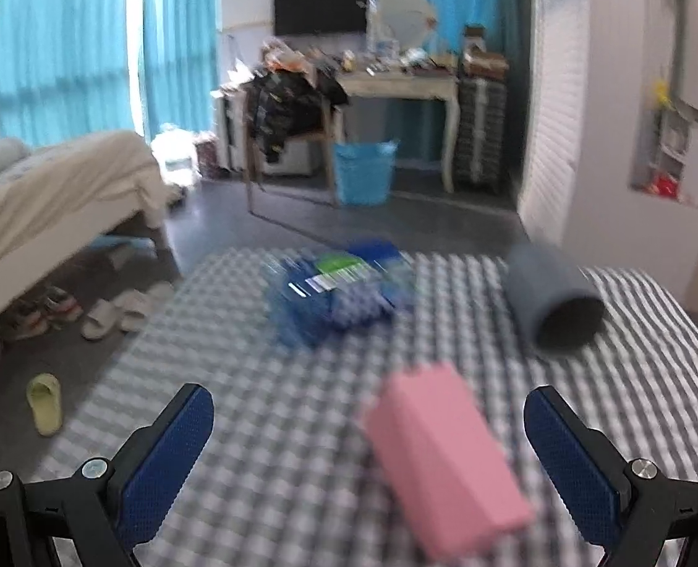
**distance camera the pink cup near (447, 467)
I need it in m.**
Approximately 0.154 metres.

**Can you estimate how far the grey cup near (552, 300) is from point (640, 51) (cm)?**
Roughly 109.5 centimetres in a straight line.

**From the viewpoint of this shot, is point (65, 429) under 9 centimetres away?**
Nope.

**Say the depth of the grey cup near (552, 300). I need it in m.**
It's roughly 0.252 metres from the lens.

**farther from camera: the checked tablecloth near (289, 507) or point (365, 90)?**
Probably point (365, 90).

